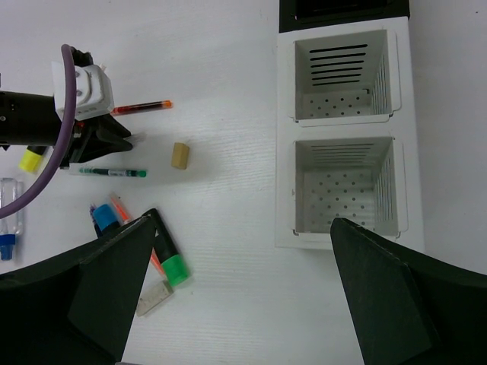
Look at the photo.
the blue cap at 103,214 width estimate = 3 centimeters
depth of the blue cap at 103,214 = 42 centimeters
